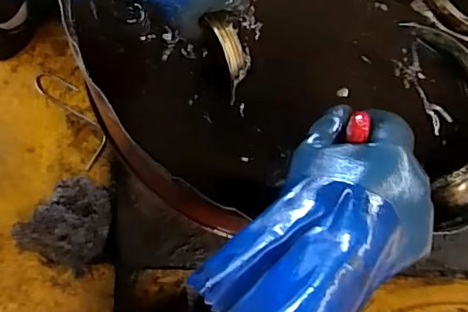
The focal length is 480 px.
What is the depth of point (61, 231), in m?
0.774
